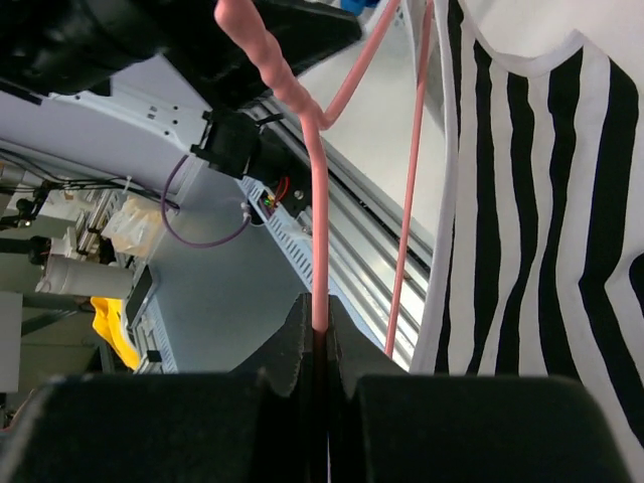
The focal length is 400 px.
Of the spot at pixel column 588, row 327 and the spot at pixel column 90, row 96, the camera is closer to the spot at pixel column 588, row 327.
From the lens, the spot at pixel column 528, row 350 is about 0.34 m away.
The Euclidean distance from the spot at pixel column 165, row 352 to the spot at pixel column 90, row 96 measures 0.50 m.
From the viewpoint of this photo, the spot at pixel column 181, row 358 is 0.74 m away.
